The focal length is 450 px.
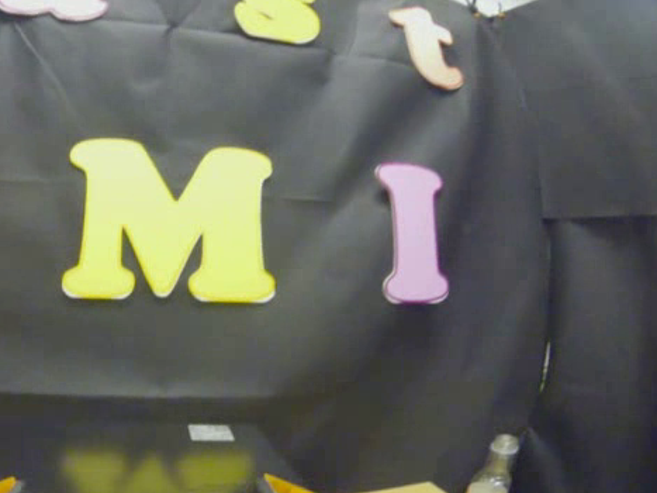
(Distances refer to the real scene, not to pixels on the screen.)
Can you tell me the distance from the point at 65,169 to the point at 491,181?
88.8 centimetres

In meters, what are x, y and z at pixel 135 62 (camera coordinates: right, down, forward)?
(-0.309, -0.399, 0.715)

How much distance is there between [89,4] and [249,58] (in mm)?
341

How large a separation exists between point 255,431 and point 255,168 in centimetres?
50.1

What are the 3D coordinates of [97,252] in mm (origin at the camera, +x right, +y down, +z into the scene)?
(-351, 6, 632)

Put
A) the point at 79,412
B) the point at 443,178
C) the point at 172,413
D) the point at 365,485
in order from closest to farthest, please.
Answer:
1. the point at 79,412
2. the point at 172,413
3. the point at 365,485
4. the point at 443,178

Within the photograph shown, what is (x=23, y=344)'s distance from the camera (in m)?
0.55

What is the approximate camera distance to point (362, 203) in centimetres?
85.8

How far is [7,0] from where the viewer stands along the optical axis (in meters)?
0.61

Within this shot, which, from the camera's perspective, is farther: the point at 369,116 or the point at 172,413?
the point at 369,116

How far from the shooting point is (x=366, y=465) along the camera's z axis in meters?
0.80

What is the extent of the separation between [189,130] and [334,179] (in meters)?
0.28

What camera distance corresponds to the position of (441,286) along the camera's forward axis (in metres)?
0.90

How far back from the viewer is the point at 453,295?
0.92 meters

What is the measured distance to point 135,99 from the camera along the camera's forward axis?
706 millimetres

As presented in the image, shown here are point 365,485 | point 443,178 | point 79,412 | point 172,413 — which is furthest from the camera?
point 443,178

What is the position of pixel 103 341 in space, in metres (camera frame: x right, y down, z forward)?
(-0.338, 0.165, 0.612)

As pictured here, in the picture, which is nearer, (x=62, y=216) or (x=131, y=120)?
(x=62, y=216)

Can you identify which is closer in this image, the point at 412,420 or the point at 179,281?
the point at 179,281

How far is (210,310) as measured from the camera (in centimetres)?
69.9

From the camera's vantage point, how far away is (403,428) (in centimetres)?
84.3

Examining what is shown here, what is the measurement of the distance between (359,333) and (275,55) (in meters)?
0.63

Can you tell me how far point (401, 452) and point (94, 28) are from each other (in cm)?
112.1
